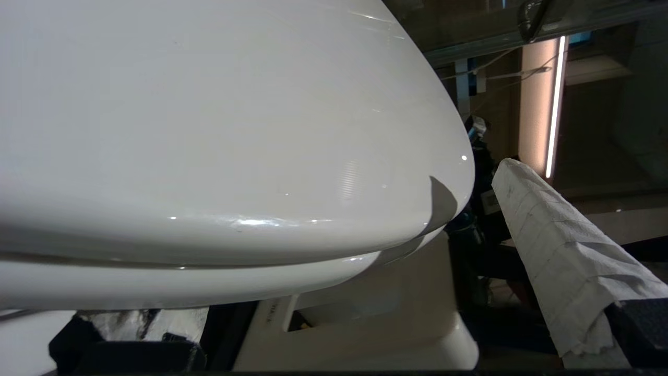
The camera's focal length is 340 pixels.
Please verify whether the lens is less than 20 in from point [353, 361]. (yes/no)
Yes.
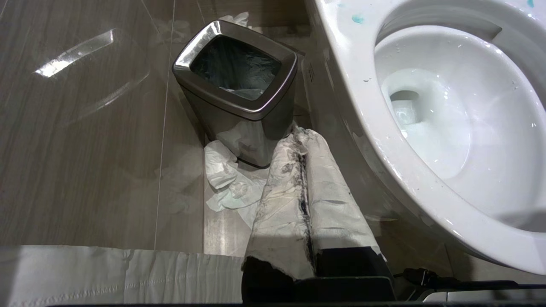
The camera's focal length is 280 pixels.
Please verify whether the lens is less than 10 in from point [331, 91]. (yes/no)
No.
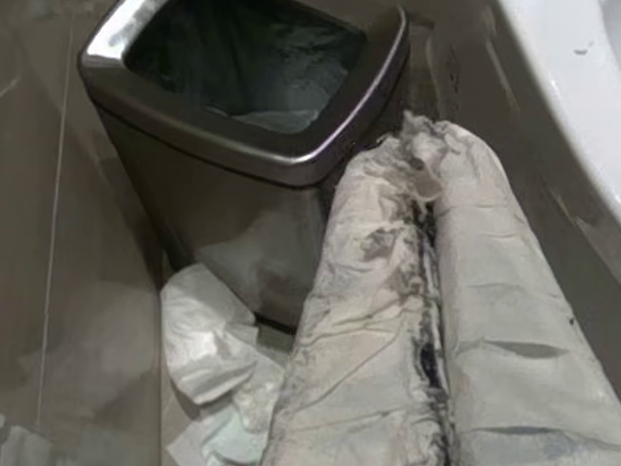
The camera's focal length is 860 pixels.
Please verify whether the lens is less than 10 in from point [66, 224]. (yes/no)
No.
